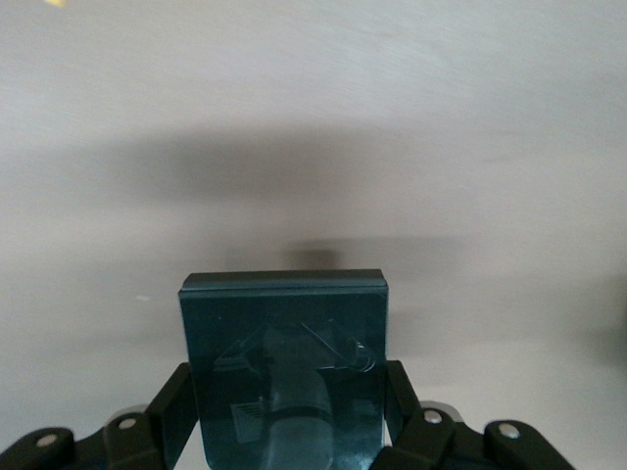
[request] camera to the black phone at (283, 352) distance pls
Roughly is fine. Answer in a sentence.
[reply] Measured from the camera, the black phone at (283, 352) is 13 centimetres away.
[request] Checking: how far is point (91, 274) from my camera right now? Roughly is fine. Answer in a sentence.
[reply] The distance from the camera to point (91, 274) is 19 centimetres.
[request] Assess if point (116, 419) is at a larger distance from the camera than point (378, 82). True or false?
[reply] false
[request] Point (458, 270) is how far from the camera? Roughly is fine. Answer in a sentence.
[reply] From the lens, point (458, 270) is about 18 centimetres away.
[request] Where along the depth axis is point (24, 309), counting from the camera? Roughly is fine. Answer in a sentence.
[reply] The range from the camera to point (24, 309) is 20 centimetres.
